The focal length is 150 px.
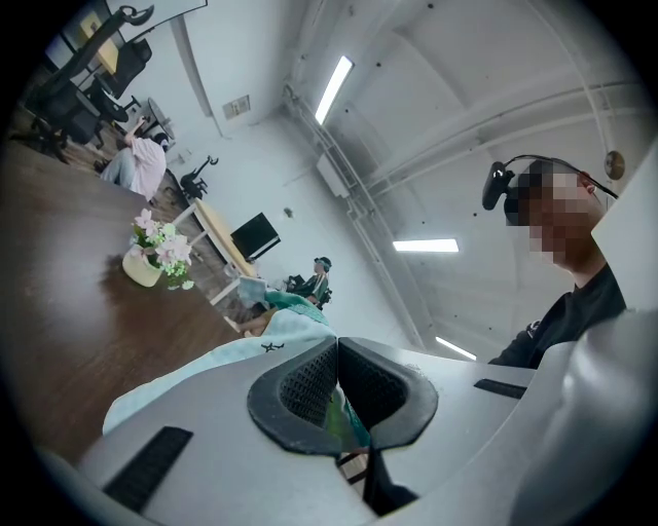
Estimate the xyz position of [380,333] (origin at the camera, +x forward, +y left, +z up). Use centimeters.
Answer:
(431.1, -139.8, -215.7)

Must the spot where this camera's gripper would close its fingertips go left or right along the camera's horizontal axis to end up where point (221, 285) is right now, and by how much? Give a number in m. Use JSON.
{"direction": "left", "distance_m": 1.869}

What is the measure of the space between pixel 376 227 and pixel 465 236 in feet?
6.608

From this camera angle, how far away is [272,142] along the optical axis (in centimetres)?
294.5

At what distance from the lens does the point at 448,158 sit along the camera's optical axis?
1.574 meters

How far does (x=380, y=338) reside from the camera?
170.13 inches

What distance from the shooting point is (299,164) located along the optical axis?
3235mm

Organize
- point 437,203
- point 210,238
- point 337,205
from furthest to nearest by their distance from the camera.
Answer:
point 337,205
point 210,238
point 437,203

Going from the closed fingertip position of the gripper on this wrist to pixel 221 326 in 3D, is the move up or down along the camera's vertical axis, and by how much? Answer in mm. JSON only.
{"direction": "down", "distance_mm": 223}

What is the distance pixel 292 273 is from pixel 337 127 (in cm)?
328.3

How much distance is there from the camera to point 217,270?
2395 mm

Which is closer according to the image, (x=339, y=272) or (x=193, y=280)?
(x=193, y=280)

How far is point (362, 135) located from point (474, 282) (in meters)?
3.678

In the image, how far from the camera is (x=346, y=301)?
384.0 cm

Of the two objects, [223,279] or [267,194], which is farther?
[267,194]

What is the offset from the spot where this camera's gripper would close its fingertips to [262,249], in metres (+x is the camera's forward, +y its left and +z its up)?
(1.906, 0.985, 0.223)

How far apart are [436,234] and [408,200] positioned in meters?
0.886

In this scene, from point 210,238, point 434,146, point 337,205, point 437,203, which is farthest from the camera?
point 337,205

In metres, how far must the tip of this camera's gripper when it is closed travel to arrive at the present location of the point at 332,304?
3.737

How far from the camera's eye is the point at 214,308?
23.00 inches

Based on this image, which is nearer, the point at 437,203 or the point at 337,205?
the point at 437,203

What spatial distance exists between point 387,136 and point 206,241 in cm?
384.2

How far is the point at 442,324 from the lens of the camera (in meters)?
4.197

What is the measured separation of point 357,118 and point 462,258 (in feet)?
10.831

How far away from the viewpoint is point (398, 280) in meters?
4.170

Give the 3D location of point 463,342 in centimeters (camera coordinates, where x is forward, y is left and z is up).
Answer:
(375.0, -407.9, -257.6)

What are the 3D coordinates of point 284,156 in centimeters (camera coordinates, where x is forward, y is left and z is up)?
(309.0, 114.4, 241.4)
